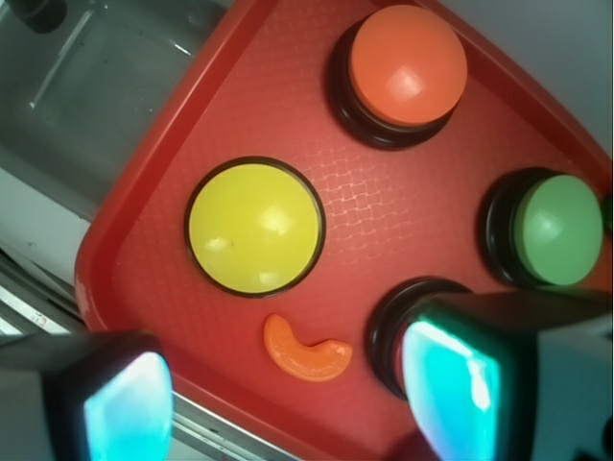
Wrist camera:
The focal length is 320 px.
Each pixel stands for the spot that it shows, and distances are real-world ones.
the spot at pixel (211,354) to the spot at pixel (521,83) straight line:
274 millimeters.
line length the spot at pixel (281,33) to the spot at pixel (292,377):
225 millimeters.
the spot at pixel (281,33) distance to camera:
197 millimeters.
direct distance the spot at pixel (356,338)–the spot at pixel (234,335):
81 millimeters.
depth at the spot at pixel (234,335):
204 millimeters.
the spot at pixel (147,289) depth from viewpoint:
199 millimeters.
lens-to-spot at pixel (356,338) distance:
210 millimeters.
